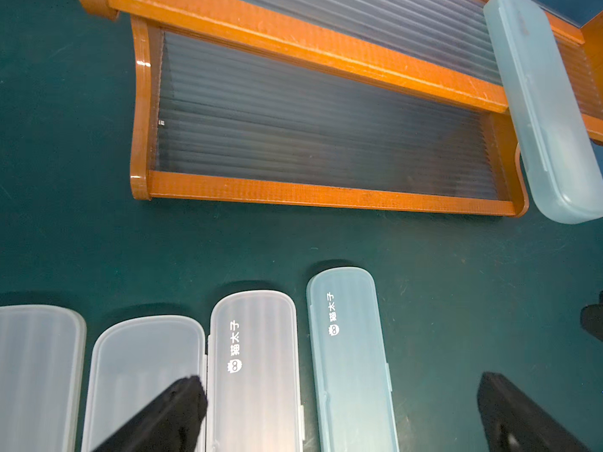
**Give the distance from the end effector fingertips to the labelled blue case @ 353,385. Measure in centimetres.**
Approximately 20.1 centimeters.

